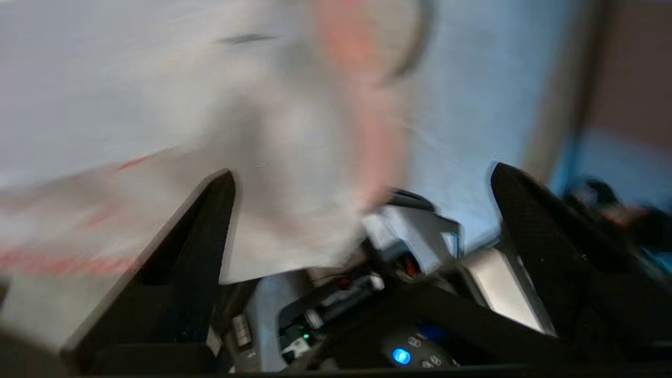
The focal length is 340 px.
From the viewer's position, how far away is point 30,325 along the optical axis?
62.3 cm

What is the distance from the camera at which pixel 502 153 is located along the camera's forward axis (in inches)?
39.89

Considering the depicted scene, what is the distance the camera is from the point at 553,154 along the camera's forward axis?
1.130 meters

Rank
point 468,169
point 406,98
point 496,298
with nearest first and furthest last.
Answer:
point 496,298
point 406,98
point 468,169

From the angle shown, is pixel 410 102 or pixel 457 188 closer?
pixel 410 102

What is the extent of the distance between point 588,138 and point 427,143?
1.979ft

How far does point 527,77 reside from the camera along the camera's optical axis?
92.8 cm

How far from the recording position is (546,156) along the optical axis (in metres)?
1.115

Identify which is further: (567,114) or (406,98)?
(567,114)

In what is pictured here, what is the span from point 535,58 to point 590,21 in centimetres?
19.4

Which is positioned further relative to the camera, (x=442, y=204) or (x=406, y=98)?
(x=442, y=204)

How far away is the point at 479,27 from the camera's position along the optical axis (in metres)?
0.803

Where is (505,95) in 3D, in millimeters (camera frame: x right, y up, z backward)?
(453, 263, -920)

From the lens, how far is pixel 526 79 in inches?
36.45

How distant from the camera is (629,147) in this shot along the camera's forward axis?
99.2 centimetres

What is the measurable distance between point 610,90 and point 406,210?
819mm

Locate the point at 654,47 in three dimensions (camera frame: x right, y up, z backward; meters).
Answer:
(0.786, 0.361, -0.852)

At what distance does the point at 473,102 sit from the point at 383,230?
48.8 centimetres

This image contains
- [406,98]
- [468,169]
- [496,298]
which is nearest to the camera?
[496,298]

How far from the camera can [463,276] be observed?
1.483 ft

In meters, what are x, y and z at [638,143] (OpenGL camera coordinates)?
(0.852, 0.142, -0.968)

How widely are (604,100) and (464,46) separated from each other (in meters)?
0.520
